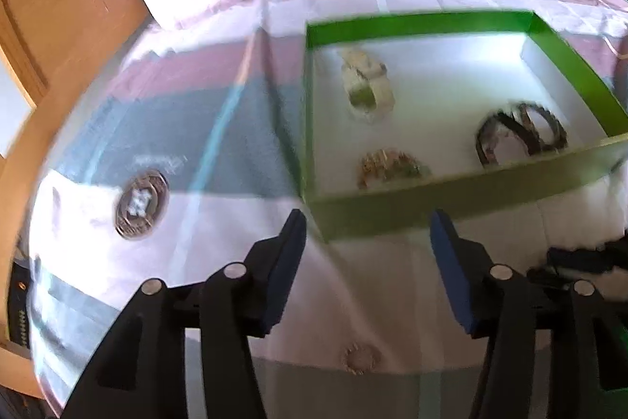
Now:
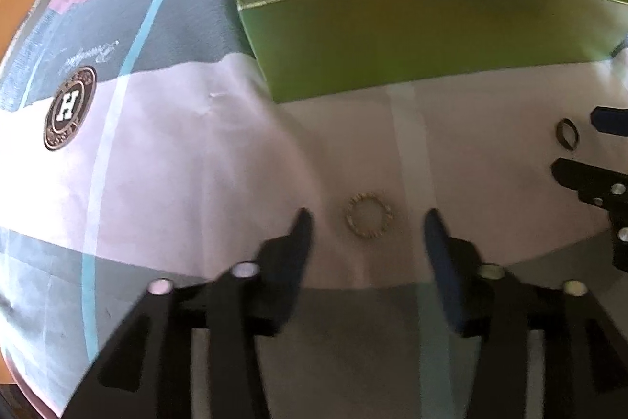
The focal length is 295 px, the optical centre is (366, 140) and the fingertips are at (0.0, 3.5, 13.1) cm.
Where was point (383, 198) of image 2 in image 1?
[401, 323]
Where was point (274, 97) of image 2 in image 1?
[324, 237]
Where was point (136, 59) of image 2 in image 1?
[205, 181]
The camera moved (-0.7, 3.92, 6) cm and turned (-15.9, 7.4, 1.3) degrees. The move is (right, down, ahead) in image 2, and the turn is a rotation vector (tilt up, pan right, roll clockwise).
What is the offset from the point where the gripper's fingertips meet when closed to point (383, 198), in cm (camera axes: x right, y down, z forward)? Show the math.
In image 1: (401, 323)
Lens distortion: too large to triangulate
Estimated depth ≈ 14.0 cm
Right of the camera = (x - centre x) * depth / focal length = (383 - 366) * 14.0 / 295 = 0.8 cm
Down from the camera = (y - centre y) * depth / focal length = (198 - 140) * 14.0 / 295 = 2.8 cm
From the fingertips = (right, down, depth) - fingertips = (0.8, 2.8, 14.0) - (0.0, 3.5, 13.1) = (0.8, -0.7, 0.9) cm
Is that point where the fingertips would close? maybe
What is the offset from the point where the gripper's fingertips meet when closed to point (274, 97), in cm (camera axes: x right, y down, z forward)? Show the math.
In image 1: (324, 237)
Lens distortion: too large to triangulate
Estimated depth ≈ 15.2 cm
Right of the camera ≈ -4.9 cm
Down from the camera ≈ -2.3 cm
From the fingertips = (right, down, depth) - fingertips = (-4.9, -2.3, 15.2) - (0.0, 3.5, 13.1) = (-4.9, -5.8, 2.1) cm
Is that point where the fingertips would close? no
